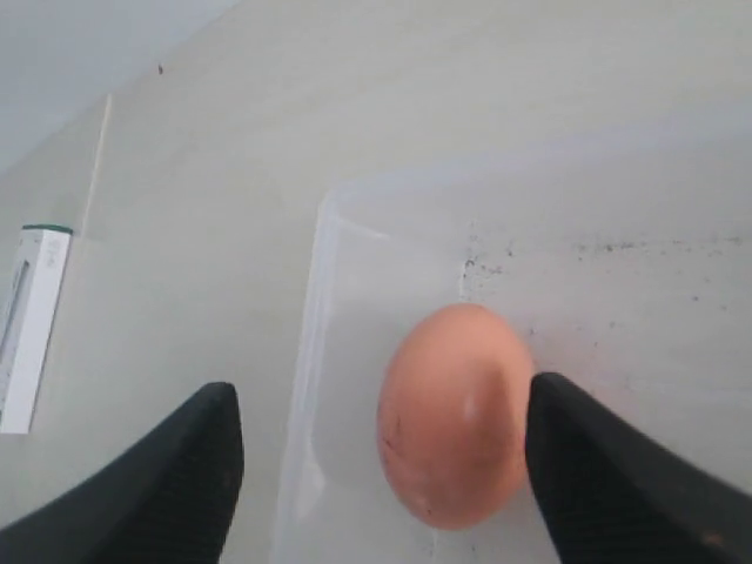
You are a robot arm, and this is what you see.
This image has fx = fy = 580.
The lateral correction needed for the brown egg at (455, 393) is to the right.
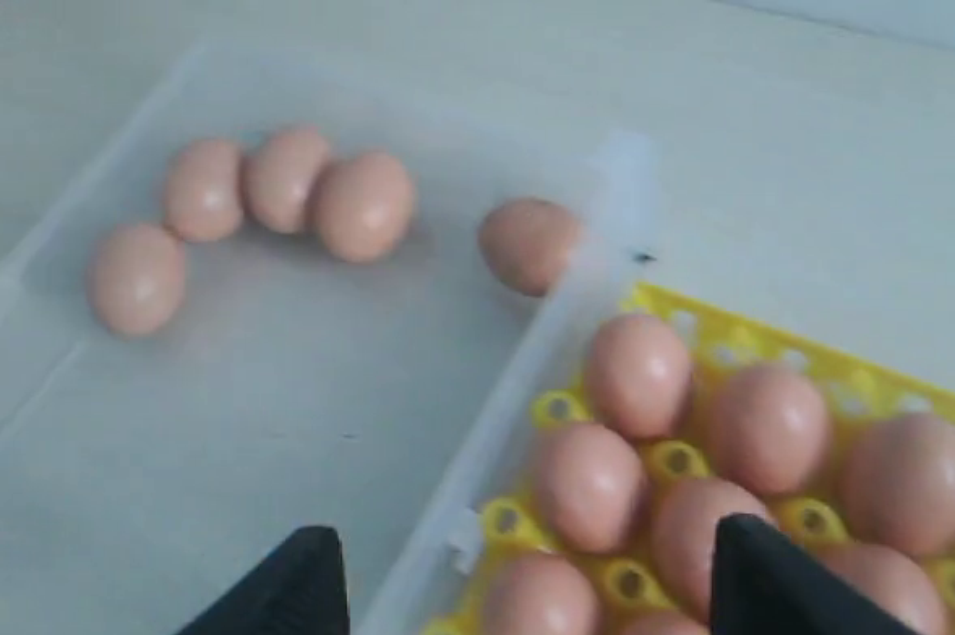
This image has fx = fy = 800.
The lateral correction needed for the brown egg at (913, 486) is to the right.
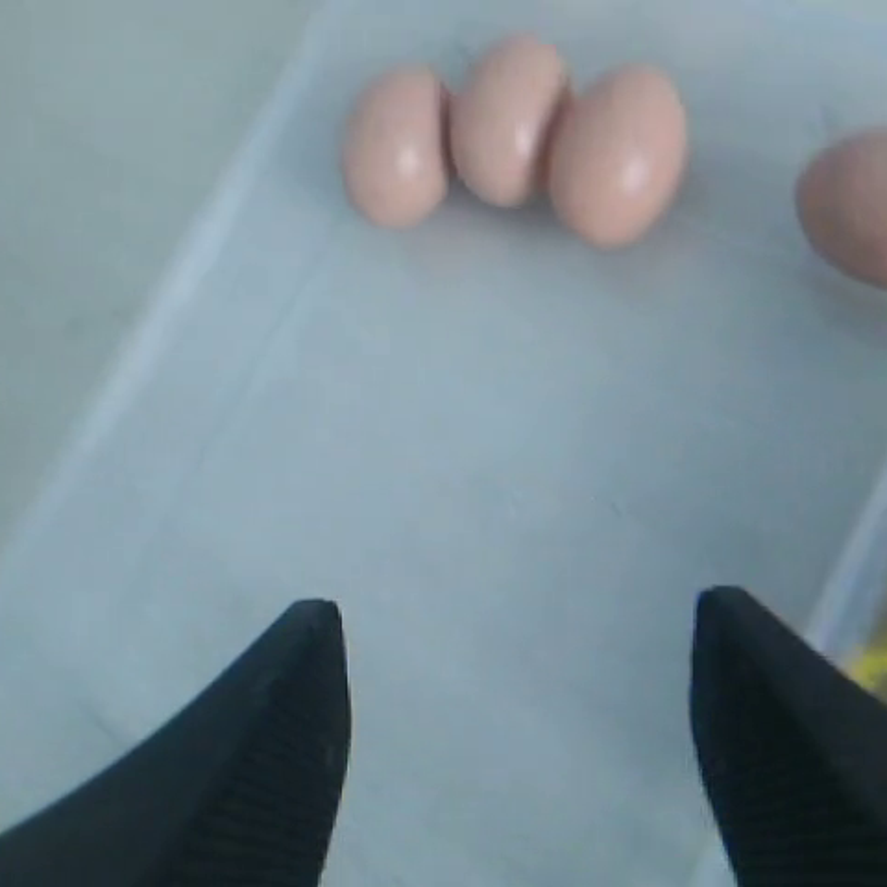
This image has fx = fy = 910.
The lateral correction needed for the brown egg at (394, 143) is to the left.
